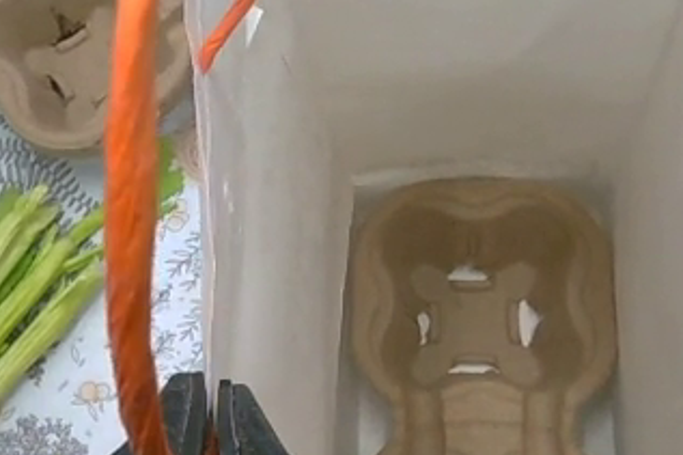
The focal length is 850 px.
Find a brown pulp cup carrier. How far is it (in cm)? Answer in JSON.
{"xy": [483, 298], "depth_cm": 31.0}
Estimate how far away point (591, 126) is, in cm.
28.9
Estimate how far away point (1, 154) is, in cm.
48.0
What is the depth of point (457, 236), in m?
0.309
